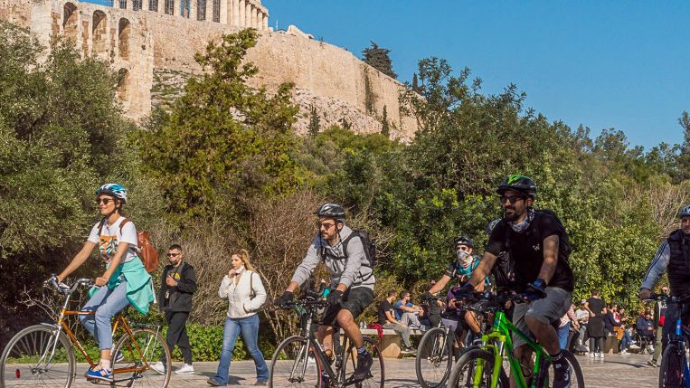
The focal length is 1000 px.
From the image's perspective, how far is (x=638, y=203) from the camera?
164 feet

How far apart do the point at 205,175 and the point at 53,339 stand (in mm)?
27207

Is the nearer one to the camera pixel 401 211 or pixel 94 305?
pixel 94 305

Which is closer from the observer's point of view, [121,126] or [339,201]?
[121,126]

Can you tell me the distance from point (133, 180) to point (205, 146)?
23.7ft

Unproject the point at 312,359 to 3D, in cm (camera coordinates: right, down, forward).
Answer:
(-27, 136, 822)

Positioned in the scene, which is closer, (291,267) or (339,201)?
(291,267)

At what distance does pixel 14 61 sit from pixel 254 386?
17.7 meters

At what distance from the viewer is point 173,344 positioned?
1343 cm

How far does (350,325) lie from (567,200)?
27.1 meters

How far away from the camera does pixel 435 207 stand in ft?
112

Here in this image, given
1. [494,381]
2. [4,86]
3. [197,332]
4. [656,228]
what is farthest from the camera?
[656,228]

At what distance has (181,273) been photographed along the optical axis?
44.1ft

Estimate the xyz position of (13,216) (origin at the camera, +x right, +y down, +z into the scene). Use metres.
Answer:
(-7.67, 0.52, 23.08)

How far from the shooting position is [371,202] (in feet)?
119

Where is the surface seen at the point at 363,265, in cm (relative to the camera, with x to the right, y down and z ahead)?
(17, 62, 874)

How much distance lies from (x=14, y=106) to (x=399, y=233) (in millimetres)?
14191

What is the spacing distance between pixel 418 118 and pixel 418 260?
275 inches

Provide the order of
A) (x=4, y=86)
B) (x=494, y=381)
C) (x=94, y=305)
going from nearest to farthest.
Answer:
1. (x=494, y=381)
2. (x=94, y=305)
3. (x=4, y=86)

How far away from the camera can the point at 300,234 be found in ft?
96.6

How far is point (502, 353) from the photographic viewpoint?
6749 millimetres

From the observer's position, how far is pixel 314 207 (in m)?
30.6

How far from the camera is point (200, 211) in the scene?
3394 centimetres
